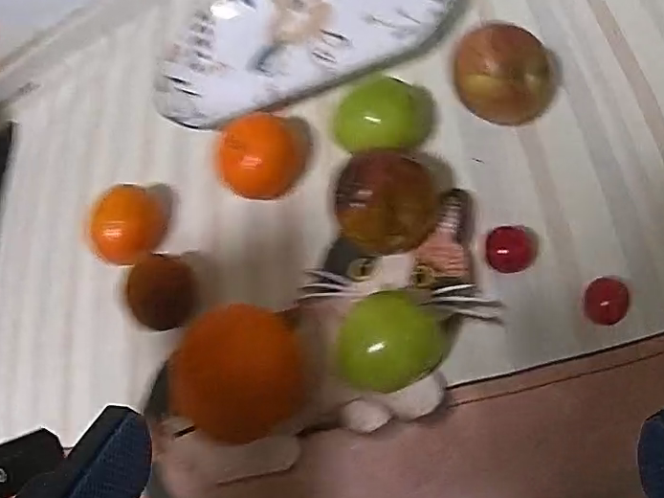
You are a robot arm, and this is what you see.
1. Can you estimate how wide the green plum-like fruit near 388,342 actually is?
Roughly 0.061 meters.
2. closer one? the fruit plate near 373,0 / the green plum-like fruit near 388,342
The green plum-like fruit.
